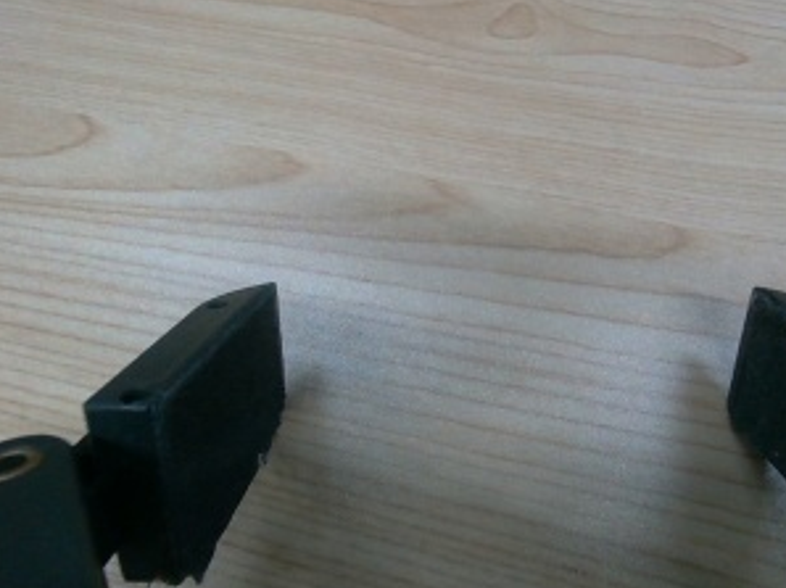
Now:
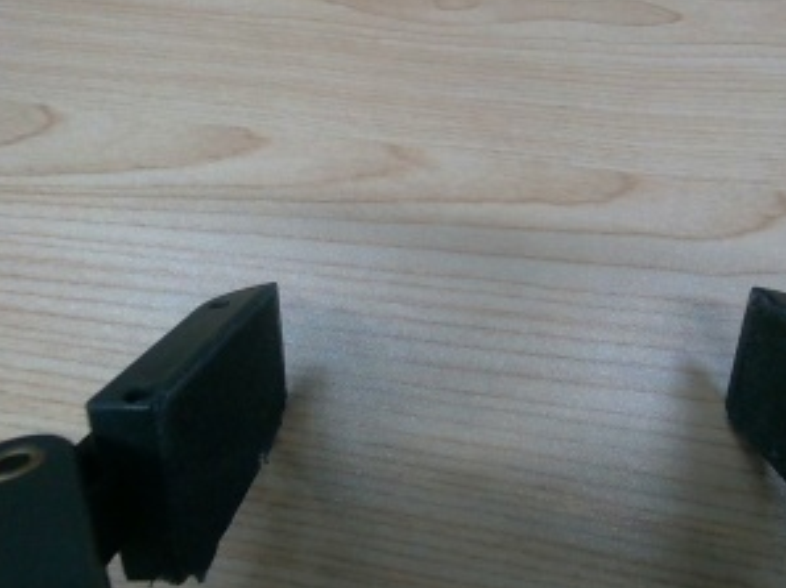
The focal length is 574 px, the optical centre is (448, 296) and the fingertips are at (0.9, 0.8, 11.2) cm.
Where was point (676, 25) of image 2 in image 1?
[741, 67]
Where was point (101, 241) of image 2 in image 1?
[133, 263]
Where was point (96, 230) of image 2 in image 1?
[128, 251]
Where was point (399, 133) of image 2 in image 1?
[444, 168]
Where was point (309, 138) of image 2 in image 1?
[351, 167]
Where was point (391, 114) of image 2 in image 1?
[436, 147]
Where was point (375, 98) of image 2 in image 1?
[421, 129]
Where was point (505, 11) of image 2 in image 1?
[560, 43]
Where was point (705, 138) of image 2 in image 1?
[768, 194]
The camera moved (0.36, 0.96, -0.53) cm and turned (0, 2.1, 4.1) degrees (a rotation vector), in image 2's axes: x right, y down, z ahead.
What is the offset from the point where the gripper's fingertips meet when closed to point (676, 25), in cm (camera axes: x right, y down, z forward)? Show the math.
Same point in image 1: (741, 67)
Lens distortion: small
Without the rotation = (741, 67) rotated by (0, -2.1, -4.1) degrees = (698, 52)
Shift in y = 52 - 25 = 27 px
Pixels from centre = 52 - 296 = -244 px
Depth = (focal length * move down - pixels from centre * move ahead) / shift = (574 * 0.96 - (-244) * (-0.53)) / 27 = (551.04 - 129.32) / 27 = 421.72 / 27 = 15.6 cm
Right of the camera = (x - centre x) * depth / focal length = (676 - 448) * 15.6 / 574 = 6.2 cm
Down from the camera = (y - centre y) * depth / focal length = (25 - 296) * 15.6 / 574 = -7.4 cm
From the fingertips = (right, down, depth) - fingertips = (6.2, -7.4, 15.6) - (0.9, 0.8, 11.2) = (5.3, -8.2, 4.4) cm
Would the fingertips close on that exact spot? no
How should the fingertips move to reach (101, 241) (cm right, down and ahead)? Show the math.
Same point in image 1: (133, 263)
Lens distortion: small
Without the rotation = (133, 263) rotated by (0, -2.1, -4.1) degrees = (103, 286)
Shift in y = 286 - 241 = 45 px
Pixels from centre = 286 - 296 = -10 px
Depth = (focal length * move down - pixels from centre * move ahead) / shift = (574 * 0.96 - (-10) * (-0.53)) / 45 = (551.04 - 5.3) / 45 = 545.74 / 45 = 12.1 cm
Right of the camera = (x - centre x) * depth / focal length = (101 - 448) * 12.1 / 574 = -7.3 cm
Down from the camera = (y - centre y) * depth / focal length = (241 - 296) * 12.1 / 574 = -1.2 cm
From the fingertips = (right, down, depth) - fingertips = (-7.3, -1.2, 12.1) - (0.9, 0.8, 11.2) = (-8.2, -2.0, 0.9) cm
Would the fingertips close on that exact spot? no
